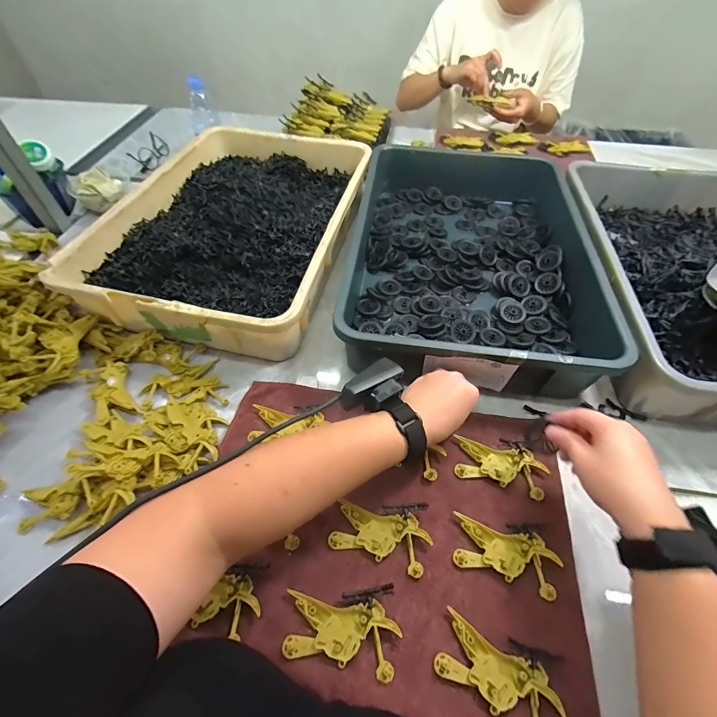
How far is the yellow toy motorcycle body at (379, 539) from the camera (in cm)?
37.3
